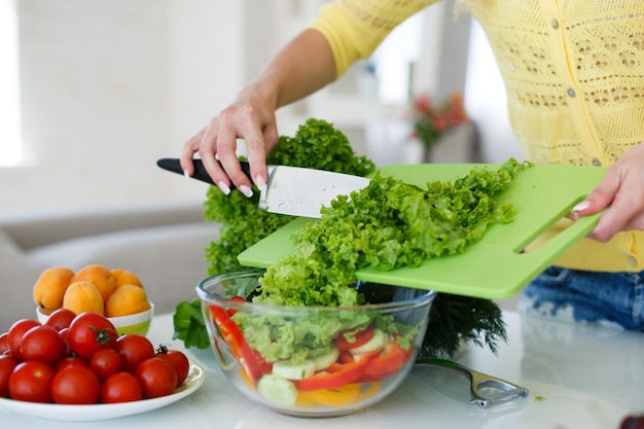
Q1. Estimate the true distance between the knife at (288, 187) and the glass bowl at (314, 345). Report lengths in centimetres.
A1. 27.1 centimetres

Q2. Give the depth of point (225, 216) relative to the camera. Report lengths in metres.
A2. 1.373 metres

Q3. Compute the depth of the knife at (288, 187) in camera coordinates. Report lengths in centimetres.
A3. 125.8 centimetres

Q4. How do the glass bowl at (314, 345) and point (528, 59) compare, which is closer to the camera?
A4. the glass bowl at (314, 345)

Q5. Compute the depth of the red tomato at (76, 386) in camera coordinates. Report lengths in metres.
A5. 1.049 metres

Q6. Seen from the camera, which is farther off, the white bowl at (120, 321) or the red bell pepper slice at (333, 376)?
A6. the white bowl

